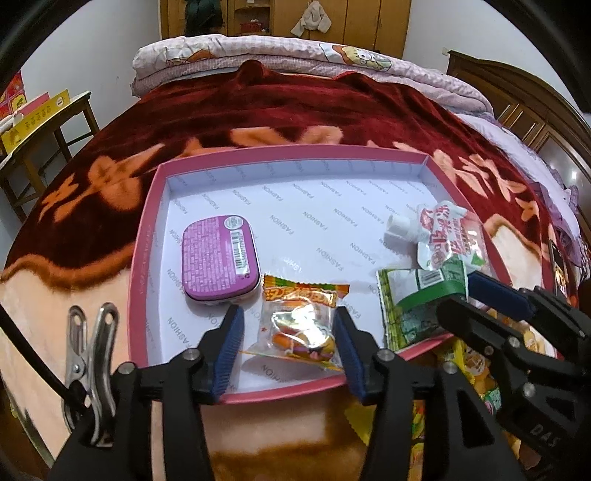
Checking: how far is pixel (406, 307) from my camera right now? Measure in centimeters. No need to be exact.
12 cm
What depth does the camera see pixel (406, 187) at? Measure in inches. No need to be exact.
8 in
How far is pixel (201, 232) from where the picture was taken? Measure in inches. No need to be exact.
6 in
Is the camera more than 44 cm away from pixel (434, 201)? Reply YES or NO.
NO
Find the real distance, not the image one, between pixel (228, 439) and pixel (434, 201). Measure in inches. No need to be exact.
11 in
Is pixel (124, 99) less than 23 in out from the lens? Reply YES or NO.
NO
